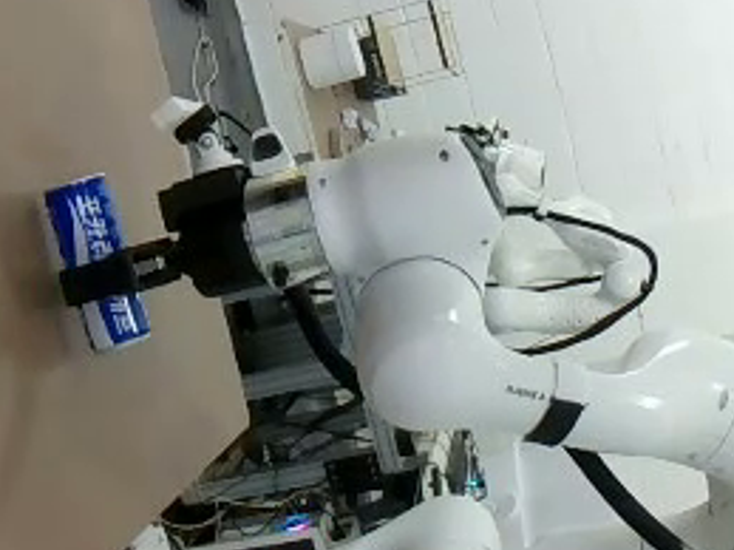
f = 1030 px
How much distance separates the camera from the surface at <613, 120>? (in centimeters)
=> 431.6 centimeters
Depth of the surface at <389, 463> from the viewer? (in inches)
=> 105.9 inches
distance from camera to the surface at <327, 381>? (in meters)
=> 2.716 meters
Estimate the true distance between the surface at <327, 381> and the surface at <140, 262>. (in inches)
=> 78.6 inches
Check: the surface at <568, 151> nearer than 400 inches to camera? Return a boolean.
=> true
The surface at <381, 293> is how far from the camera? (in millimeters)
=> 729 millimeters
